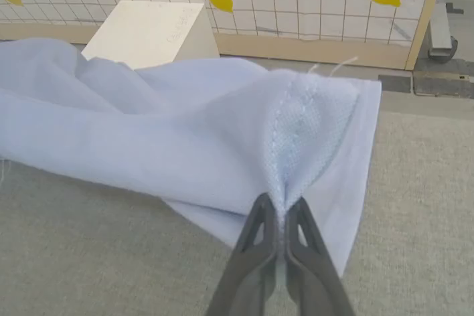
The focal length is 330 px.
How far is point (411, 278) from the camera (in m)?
0.18
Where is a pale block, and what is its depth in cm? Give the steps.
Pixel: (152, 33)
Edges: (94, 35), (213, 35)
Size in pixels = 213 - 94 = 119 px
Actual size ~ 25.3 cm
Distance = focal length * actual size / size in pixels = 330 * 25.3 / 119 = 70.2 cm
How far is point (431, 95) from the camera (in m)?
0.66
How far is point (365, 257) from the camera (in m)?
0.19
